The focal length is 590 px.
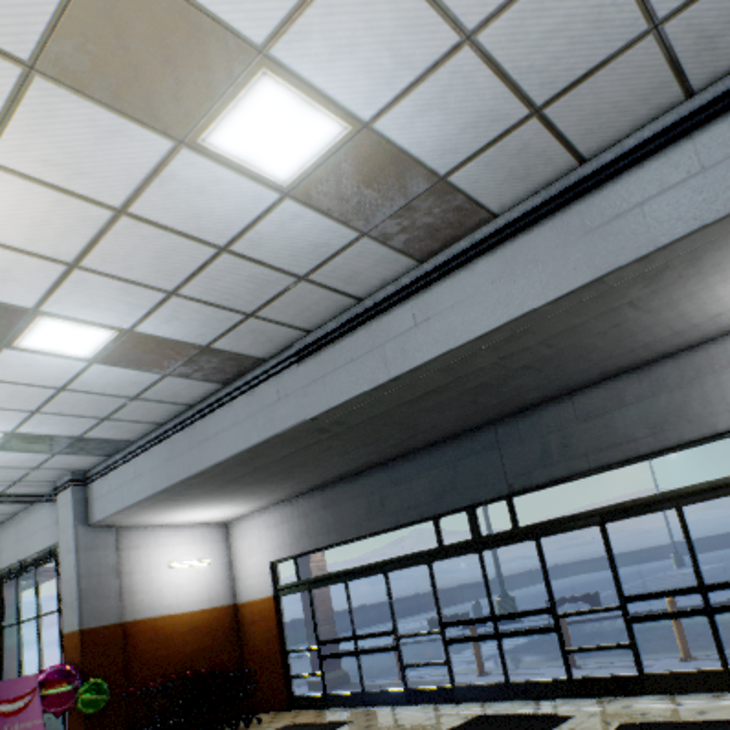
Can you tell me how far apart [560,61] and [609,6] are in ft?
1.35

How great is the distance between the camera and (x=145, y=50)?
3.71 metres

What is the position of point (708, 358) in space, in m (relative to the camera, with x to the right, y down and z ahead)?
(4.14, -0.06, 6.79)

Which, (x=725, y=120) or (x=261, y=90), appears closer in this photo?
(x=261, y=90)

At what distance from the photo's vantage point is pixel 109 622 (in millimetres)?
10261

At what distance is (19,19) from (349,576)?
8992 mm

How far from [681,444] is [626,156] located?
12.3 feet

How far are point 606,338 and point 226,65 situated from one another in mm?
4360

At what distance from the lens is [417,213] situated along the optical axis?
543 cm

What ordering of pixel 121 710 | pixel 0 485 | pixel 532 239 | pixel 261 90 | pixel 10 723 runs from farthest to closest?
pixel 0 485
pixel 121 710
pixel 10 723
pixel 532 239
pixel 261 90

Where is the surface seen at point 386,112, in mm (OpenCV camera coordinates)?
(172, -1694, 4341)

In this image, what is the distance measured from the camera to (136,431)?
9.53 metres

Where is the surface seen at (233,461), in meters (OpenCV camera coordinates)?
(-1.80, 1.40, 8.28)

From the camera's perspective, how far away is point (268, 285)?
6154mm

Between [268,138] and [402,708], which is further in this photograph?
[402,708]

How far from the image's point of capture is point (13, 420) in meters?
8.34

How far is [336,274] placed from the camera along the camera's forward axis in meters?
6.15

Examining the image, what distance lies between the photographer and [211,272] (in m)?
5.80

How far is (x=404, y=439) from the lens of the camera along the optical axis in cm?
873

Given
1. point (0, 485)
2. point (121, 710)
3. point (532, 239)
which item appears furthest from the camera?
point (0, 485)

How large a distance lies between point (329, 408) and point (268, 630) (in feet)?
22.7

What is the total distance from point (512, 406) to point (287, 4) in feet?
18.7

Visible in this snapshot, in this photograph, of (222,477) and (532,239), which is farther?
(222,477)
